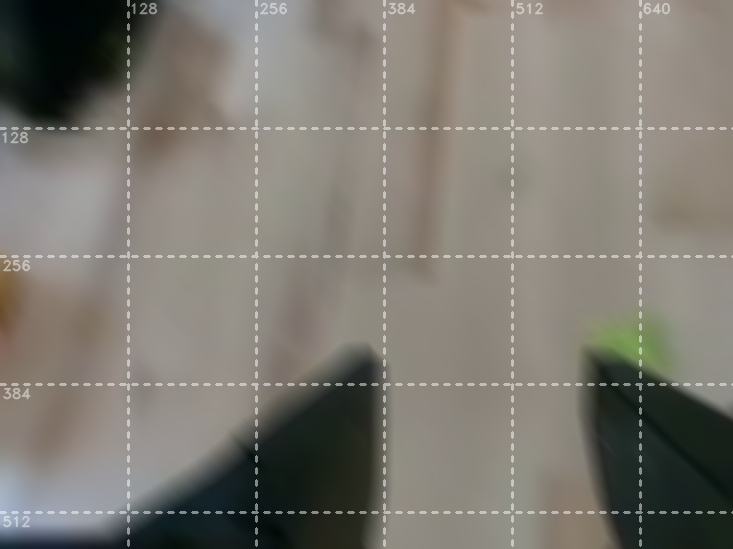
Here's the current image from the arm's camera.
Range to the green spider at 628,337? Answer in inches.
I'd say 9.8 inches.
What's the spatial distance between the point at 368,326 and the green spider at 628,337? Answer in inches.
4.0 inches or so.
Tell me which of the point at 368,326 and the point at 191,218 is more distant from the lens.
The point at 191,218 lies farther out.
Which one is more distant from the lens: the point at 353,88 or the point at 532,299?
The point at 353,88, it's more distant.
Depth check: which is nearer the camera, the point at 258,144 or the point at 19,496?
the point at 19,496
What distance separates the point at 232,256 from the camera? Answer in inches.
I'd say 13.3 inches.
